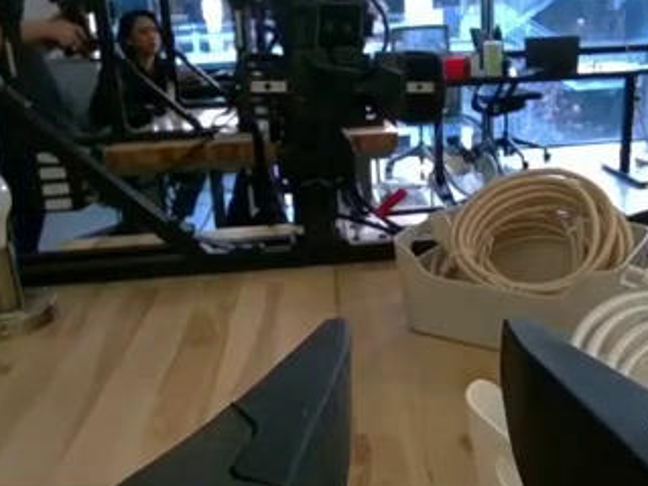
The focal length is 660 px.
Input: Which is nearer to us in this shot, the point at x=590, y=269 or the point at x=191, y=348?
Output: Looking at the point at x=590, y=269 and the point at x=191, y=348, the camera sits closer to the point at x=590, y=269.
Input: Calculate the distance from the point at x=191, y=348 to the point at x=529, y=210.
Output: In the real scene, the point at x=191, y=348 and the point at x=529, y=210 are separated by 0.317 meters, point to point.
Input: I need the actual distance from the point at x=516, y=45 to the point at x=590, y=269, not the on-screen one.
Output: The distance of the point at x=516, y=45 from the point at x=590, y=269 is about 3.773 meters.
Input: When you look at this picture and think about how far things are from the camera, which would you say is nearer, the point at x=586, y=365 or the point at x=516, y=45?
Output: Checking the point at x=586, y=365 against the point at x=516, y=45, the one with less depth is the point at x=586, y=365.
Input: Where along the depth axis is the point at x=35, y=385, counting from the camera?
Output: The point at x=35, y=385 appears at a camera distance of 0.536 meters.
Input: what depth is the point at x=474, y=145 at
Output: From where the picture was taken, the point at x=474, y=145 is about 4.157 meters away.
